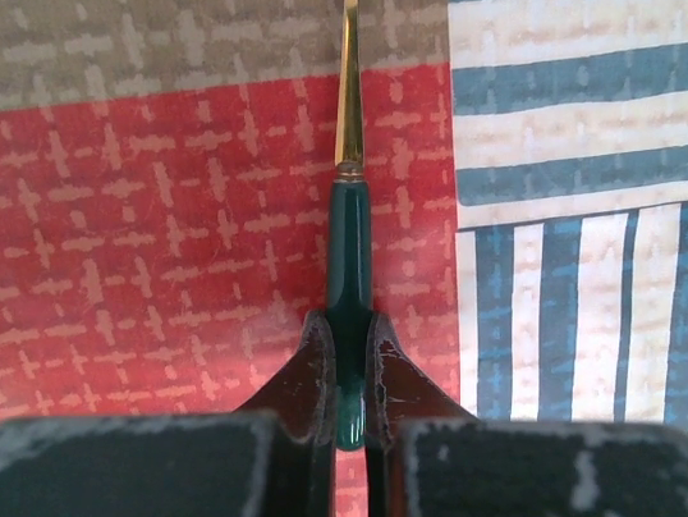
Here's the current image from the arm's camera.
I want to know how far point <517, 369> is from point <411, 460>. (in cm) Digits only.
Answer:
12.8
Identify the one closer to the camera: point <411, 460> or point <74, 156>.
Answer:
point <411, 460>
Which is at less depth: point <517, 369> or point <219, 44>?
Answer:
point <219, 44>
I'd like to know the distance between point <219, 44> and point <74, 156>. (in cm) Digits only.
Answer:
4.9
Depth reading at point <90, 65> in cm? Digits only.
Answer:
12.7
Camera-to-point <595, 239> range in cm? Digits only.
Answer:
14.7
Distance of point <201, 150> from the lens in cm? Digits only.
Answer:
13.5
